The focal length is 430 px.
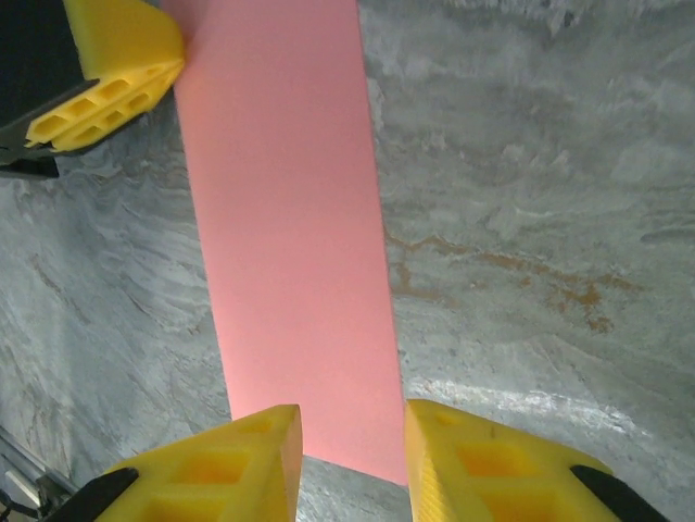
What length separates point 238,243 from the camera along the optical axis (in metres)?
0.183

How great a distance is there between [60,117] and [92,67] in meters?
0.024

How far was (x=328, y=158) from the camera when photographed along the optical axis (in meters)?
0.145

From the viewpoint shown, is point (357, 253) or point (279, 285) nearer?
point (357, 253)

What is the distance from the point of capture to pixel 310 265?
158 mm

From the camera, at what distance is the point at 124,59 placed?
13.9cm

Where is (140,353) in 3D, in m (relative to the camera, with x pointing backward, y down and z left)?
(-0.264, 0.058, 0.130)

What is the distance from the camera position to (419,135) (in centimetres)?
12.2

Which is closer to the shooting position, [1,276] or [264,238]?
[264,238]

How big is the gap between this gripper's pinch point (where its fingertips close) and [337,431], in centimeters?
7.8

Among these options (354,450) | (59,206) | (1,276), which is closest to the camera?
(354,450)

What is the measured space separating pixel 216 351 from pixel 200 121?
0.109 metres

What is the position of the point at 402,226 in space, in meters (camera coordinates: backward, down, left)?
(-0.131, -0.011, -0.016)

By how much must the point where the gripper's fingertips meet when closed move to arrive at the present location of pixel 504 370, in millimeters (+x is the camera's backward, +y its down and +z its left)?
(-25, -5, -42)

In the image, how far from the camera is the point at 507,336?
4.56 inches

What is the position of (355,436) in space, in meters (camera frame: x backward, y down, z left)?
(-0.159, 0.066, -0.002)

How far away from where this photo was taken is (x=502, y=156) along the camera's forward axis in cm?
10.9

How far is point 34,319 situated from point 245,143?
1.177 ft

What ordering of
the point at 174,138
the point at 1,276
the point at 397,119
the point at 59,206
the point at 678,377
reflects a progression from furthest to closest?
the point at 1,276 → the point at 59,206 → the point at 174,138 → the point at 397,119 → the point at 678,377

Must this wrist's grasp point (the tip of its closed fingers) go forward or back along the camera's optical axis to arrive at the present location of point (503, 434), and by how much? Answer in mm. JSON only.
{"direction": "back", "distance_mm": 20}

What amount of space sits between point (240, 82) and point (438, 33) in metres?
0.085

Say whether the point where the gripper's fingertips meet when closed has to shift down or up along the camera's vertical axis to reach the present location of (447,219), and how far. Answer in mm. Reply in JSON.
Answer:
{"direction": "up", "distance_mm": 48}

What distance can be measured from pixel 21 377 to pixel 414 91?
55.0 cm

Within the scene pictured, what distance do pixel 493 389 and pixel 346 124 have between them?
0.093m

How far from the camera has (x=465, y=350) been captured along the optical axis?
0.125 meters

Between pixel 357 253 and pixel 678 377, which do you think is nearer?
pixel 678 377

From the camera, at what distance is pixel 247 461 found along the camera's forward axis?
0.226 feet
